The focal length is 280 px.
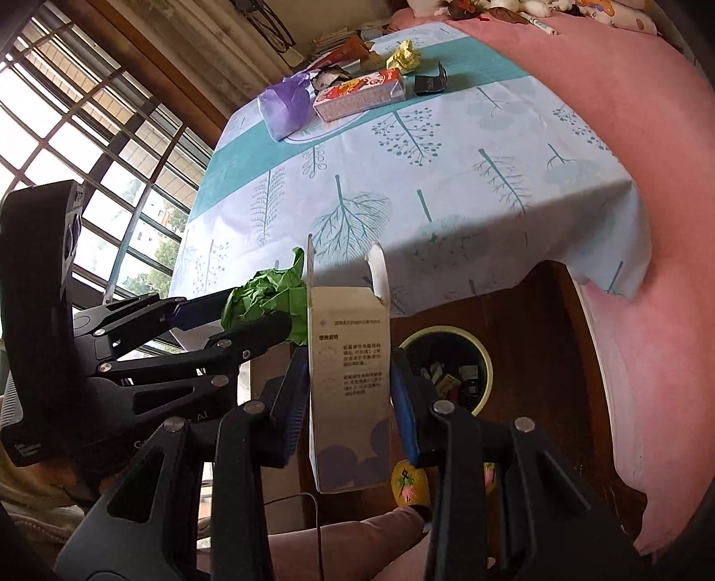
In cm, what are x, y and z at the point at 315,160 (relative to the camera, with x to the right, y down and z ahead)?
(-4.9, -16.8, 35.9)

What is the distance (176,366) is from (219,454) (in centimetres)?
6.4

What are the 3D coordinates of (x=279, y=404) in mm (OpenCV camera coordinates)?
(-22, 39, 79)

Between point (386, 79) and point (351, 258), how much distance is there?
0.894 ft

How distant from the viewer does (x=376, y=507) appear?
2.223 feet

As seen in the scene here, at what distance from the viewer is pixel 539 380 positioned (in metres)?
0.628

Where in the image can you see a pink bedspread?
(648, 179)

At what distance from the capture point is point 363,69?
420 mm

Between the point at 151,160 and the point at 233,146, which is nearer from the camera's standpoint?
the point at 233,146

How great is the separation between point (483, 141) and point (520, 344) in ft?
2.215

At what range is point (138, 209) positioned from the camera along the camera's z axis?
601 mm

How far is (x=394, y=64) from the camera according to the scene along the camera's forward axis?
1.114ft

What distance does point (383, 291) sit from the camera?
107 millimetres

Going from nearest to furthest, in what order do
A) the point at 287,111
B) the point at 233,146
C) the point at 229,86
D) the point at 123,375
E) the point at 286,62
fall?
the point at 123,375 → the point at 287,111 → the point at 233,146 → the point at 229,86 → the point at 286,62

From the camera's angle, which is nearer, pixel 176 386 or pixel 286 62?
pixel 176 386

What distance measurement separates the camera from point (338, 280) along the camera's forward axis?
0.282 meters

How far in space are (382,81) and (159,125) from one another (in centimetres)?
88.7

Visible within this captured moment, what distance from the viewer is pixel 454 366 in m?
0.720
